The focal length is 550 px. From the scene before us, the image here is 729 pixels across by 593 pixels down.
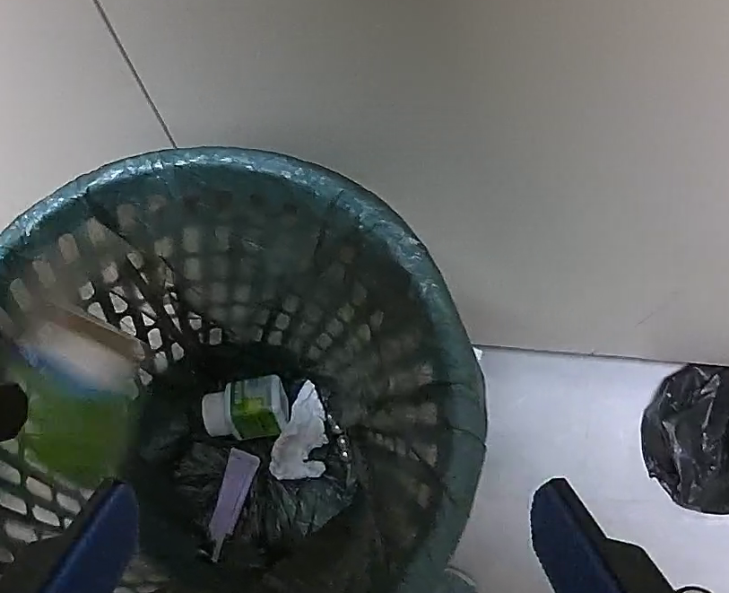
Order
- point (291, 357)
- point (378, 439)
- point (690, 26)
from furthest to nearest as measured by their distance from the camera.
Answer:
point (291, 357)
point (378, 439)
point (690, 26)

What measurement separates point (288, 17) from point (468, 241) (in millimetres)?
225

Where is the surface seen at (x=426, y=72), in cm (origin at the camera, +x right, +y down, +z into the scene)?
(2.8, -10.2, 23.6)

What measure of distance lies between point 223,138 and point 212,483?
11.55 inches

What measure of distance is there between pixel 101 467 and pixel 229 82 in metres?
0.283

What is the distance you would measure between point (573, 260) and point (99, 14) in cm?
35.3

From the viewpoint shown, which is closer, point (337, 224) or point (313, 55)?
point (313, 55)

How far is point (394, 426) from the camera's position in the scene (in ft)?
1.063

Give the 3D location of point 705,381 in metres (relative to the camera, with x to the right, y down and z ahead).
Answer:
(0.480, 0.109, 0.664)

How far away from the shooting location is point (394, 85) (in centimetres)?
24.7

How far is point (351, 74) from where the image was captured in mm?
242

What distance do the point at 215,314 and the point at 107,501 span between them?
0.307 m

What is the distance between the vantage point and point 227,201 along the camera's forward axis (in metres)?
0.296

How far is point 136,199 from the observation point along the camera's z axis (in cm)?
28.5

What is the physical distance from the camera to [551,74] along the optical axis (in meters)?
0.224

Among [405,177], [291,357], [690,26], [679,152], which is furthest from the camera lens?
[291,357]

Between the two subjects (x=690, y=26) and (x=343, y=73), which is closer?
(x=690, y=26)

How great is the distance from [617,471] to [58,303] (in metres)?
0.721

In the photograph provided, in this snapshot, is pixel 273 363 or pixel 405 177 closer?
pixel 405 177

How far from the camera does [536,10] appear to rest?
0.190m

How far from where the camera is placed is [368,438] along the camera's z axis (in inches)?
16.08

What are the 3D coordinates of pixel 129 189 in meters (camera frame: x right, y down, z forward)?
(-0.127, -0.060, 0.278)

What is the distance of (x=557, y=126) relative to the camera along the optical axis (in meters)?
0.258
